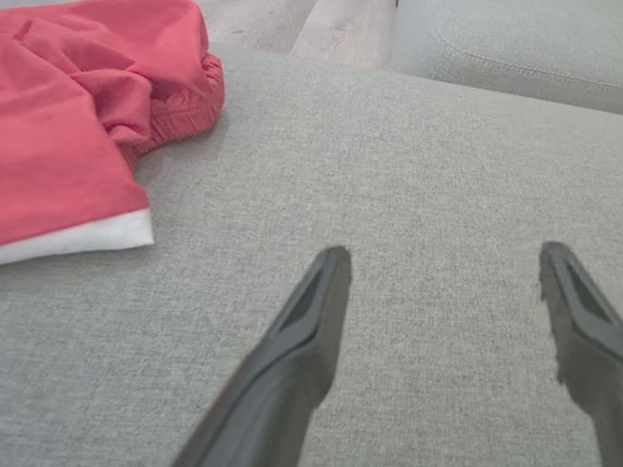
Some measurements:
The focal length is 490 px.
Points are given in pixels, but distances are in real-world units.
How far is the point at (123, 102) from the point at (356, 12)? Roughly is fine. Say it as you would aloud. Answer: one hundred fifty-five centimetres
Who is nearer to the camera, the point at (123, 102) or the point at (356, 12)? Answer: the point at (123, 102)
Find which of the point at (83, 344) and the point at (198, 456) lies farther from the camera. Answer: the point at (83, 344)
